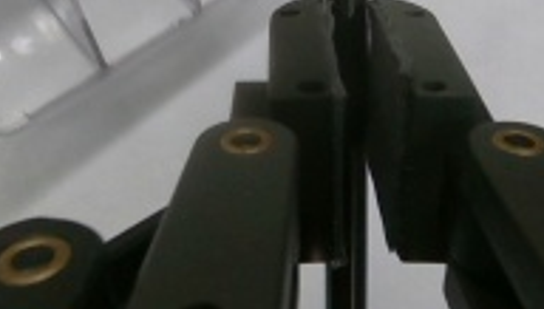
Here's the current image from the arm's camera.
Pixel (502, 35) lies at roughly 0.235 metres from the camera.
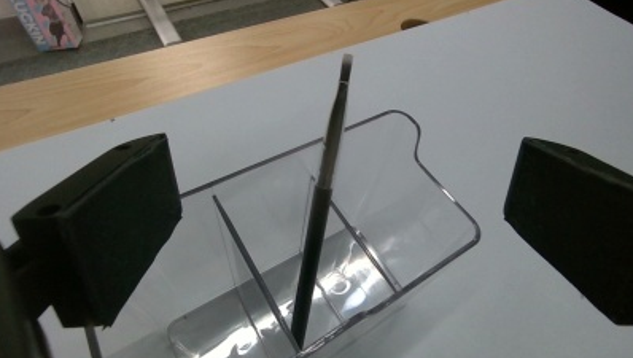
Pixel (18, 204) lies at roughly 0.212 metres from the camera.
